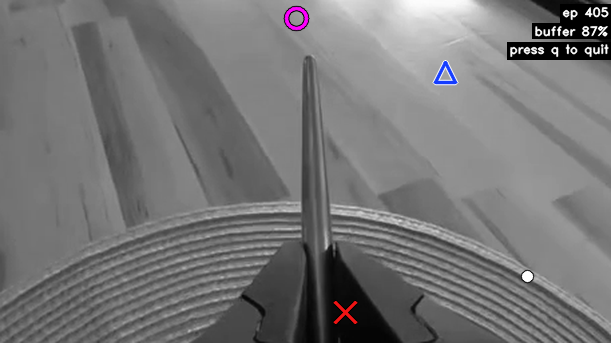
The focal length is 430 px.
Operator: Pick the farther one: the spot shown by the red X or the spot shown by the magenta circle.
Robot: spot shown by the magenta circle
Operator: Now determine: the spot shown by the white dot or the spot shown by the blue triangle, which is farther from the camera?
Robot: spot shown by the blue triangle
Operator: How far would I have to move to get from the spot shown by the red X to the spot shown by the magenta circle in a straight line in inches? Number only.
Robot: 13.1
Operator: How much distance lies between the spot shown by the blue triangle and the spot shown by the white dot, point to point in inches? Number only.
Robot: 6.9
